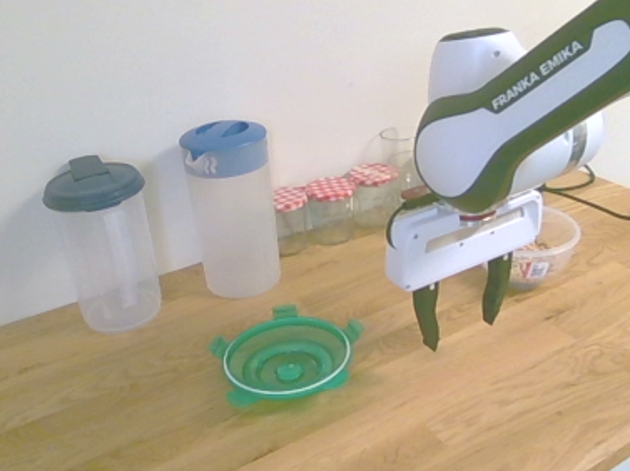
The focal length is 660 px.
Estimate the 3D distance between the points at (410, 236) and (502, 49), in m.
0.202
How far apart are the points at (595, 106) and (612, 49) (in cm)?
4.0
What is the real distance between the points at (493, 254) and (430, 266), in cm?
8.9
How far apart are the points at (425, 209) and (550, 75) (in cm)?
25.3
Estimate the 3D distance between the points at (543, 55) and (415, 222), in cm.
25.4
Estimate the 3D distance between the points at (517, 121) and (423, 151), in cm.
9.2
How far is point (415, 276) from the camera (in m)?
0.694
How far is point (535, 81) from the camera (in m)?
0.472
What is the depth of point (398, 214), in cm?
68.0
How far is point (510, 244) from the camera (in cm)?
75.2
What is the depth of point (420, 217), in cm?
68.5
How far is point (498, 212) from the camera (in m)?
0.725
